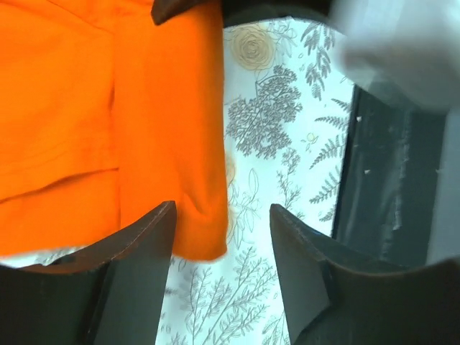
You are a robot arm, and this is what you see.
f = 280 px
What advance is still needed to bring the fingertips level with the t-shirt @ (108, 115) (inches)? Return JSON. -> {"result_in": 2.5}
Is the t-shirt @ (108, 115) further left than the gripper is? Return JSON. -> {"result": true}
